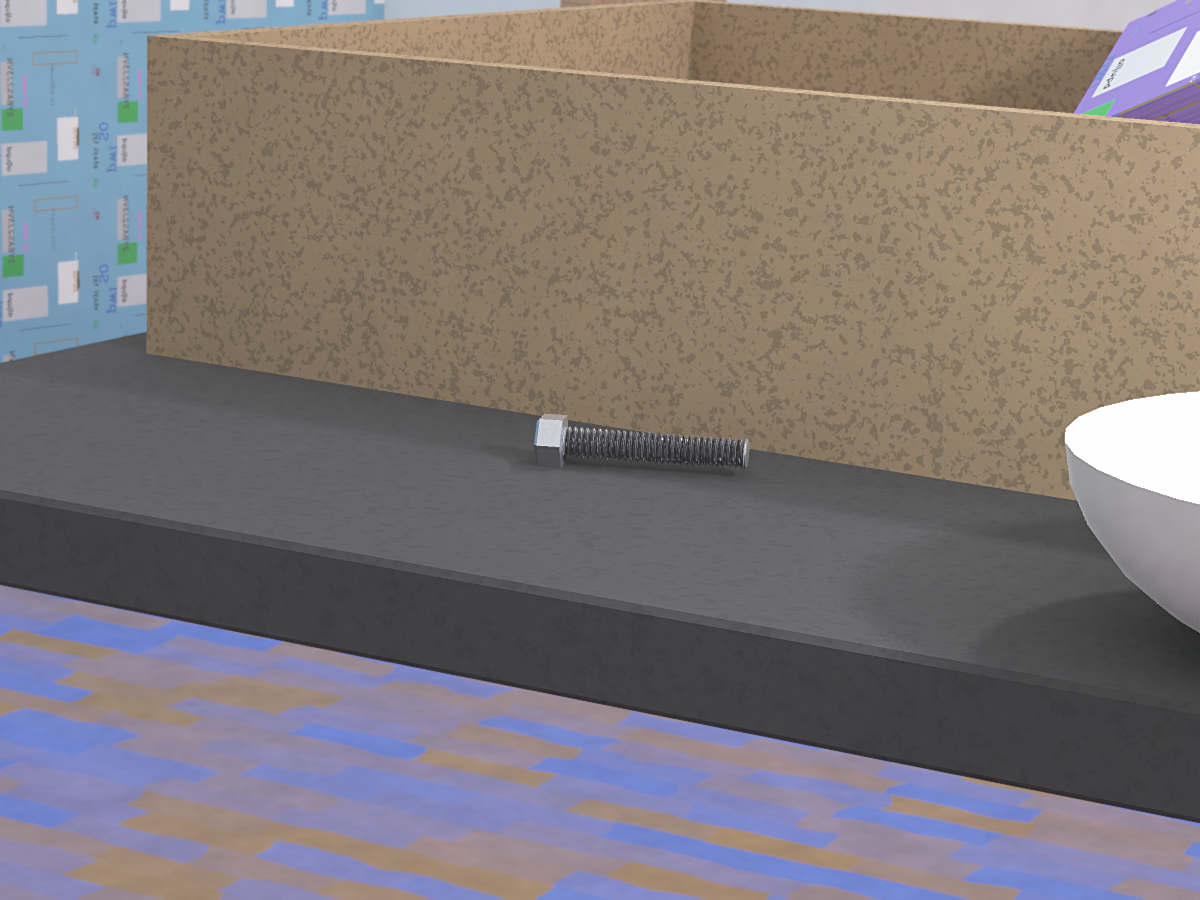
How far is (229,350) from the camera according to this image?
1.107 metres

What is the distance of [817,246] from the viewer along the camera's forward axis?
3.183ft

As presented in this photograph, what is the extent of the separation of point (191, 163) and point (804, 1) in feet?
11.095

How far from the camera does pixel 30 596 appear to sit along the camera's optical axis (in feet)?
12.029

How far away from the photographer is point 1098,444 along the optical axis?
0.798m

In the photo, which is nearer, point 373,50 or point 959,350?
point 959,350

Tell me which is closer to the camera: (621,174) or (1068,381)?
(1068,381)

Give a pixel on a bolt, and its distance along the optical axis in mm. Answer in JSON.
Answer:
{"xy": [631, 446], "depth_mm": 953}

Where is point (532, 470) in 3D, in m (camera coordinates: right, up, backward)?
(-0.022, -0.007, -0.952)

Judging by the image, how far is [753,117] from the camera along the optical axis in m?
0.975

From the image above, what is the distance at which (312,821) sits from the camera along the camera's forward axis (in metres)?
2.893

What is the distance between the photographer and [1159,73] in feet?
3.643

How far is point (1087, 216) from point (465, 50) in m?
0.413

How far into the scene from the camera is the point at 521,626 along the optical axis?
2.667 ft

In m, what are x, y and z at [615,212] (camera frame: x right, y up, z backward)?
(0.005, 0.081, -1.009)

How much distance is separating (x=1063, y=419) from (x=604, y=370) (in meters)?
0.170

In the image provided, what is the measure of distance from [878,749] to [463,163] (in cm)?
34.7

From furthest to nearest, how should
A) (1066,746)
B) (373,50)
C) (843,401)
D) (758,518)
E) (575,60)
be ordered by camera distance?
(575,60)
(373,50)
(843,401)
(758,518)
(1066,746)
